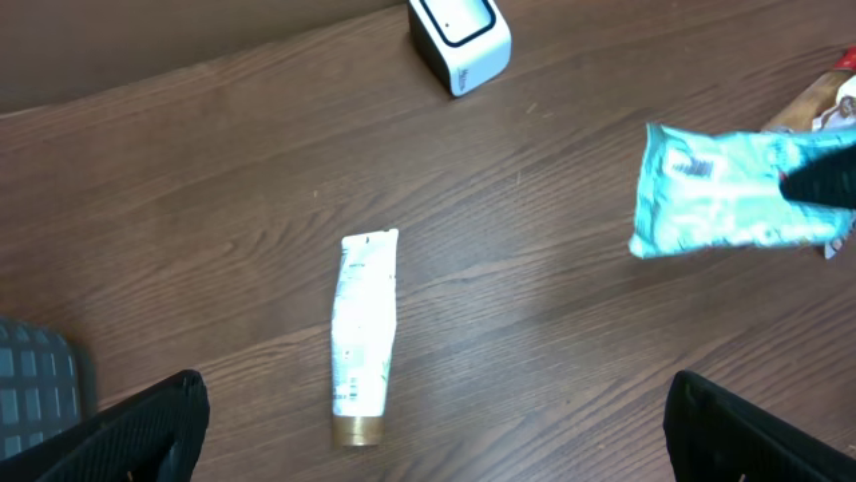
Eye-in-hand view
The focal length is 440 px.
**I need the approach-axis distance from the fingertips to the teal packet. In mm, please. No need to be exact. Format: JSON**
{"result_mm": 181}

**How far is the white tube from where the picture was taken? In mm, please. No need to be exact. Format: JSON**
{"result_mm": 447}

